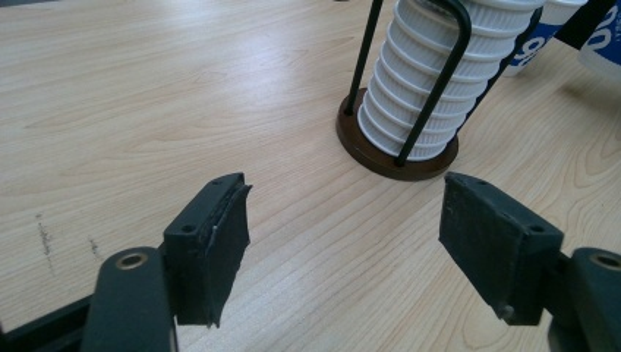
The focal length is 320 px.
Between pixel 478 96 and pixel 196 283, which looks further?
pixel 478 96

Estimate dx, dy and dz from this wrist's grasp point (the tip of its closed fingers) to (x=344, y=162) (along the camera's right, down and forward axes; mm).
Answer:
(17, -19, 141)

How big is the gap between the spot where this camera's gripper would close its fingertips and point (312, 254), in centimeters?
9.8

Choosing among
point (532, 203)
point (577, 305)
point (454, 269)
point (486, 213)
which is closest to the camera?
point (577, 305)

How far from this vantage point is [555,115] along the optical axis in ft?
1.145

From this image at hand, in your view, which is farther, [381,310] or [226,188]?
[381,310]

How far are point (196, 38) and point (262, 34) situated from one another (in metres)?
0.071

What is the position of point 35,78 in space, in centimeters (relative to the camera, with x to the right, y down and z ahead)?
(-22.6, -8.0, 25.8)

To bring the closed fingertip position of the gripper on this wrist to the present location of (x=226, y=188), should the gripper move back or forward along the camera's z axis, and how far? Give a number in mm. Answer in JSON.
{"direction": "back", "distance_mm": 25}

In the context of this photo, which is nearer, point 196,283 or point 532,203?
point 196,283

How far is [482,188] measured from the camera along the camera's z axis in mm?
89

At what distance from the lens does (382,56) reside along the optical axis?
221 millimetres

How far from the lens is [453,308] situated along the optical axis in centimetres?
19.4

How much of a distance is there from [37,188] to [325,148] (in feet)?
0.648

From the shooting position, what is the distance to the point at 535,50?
0.358 metres

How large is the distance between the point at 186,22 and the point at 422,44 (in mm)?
273

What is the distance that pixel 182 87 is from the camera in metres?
0.280

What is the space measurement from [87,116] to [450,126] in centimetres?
27.3

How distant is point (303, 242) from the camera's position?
20.6cm

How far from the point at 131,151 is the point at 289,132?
119 millimetres

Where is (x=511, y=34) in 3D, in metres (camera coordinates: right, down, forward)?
(0.111, -0.078, 0.174)

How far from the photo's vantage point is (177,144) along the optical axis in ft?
0.784

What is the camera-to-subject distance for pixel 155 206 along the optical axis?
20.5 centimetres

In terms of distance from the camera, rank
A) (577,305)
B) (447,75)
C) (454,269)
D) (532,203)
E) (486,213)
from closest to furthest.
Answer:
(577,305) → (486,213) → (447,75) → (454,269) → (532,203)

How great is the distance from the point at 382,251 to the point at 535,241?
0.487 feet

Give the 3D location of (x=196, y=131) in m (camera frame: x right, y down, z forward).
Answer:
(-0.090, -0.036, 0.250)

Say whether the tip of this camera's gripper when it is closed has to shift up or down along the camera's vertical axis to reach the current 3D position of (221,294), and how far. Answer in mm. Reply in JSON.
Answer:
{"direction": "down", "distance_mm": 22}
